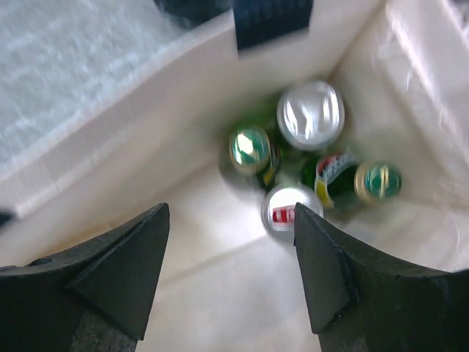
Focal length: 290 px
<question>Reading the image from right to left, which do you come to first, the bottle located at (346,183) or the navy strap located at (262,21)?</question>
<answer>The bottle</answer>
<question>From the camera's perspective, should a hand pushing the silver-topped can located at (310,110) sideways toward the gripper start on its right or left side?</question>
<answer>Right</answer>
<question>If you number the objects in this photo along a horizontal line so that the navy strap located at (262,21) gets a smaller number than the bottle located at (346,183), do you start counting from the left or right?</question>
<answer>Left</answer>
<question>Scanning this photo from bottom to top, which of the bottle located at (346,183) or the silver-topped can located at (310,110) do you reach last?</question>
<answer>The silver-topped can</answer>
